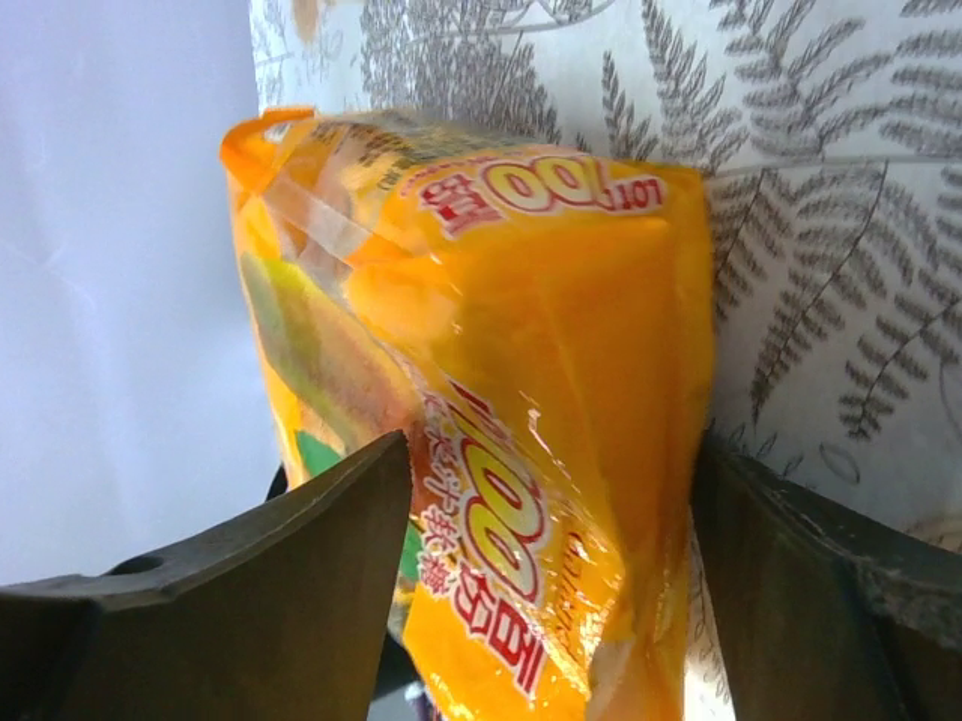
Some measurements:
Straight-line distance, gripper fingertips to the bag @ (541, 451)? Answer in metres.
0.037
